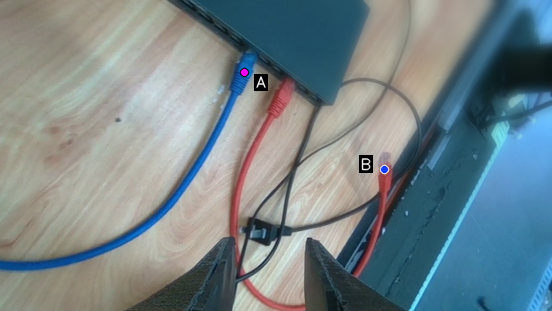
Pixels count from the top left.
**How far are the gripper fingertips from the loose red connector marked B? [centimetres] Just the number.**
25.7

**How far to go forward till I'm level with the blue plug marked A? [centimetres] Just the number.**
19.0

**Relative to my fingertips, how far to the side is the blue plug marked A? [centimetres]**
left 2.2

